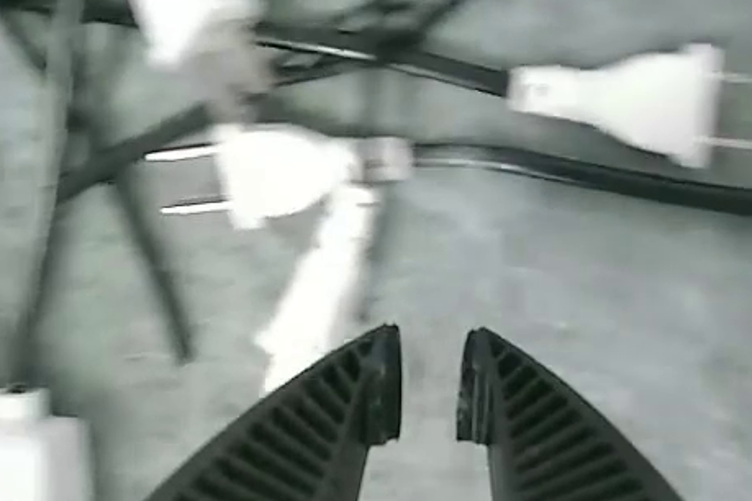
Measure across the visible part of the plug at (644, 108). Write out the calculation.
True span ≈ 2.1 cm
Opposite edges: (632, 145), (663, 52)
Span in the image = √((663 - 632)² + (145 - 52)²) = 98 px
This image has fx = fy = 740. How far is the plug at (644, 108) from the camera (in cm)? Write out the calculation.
Depth = focal length × true span / span in the image = 740 × 2.1 / 98 = 15.9 cm
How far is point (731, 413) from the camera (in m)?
0.17
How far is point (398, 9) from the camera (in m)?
0.17
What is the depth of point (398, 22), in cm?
17.3
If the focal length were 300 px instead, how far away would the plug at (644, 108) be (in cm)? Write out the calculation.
Depth = focal length × true span / span in the image = 300 × 2.1 / 98 = 6.4 cm
